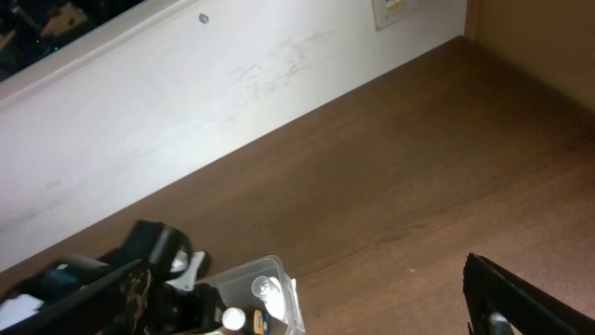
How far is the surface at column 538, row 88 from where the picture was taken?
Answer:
62.7 cm
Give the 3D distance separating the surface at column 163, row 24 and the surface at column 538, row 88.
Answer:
76.8 cm
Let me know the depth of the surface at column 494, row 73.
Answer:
68.8 cm
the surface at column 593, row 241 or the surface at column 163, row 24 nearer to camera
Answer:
the surface at column 593, row 241
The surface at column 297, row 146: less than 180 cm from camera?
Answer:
yes
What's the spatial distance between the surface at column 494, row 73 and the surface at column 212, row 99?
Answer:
65.2 cm
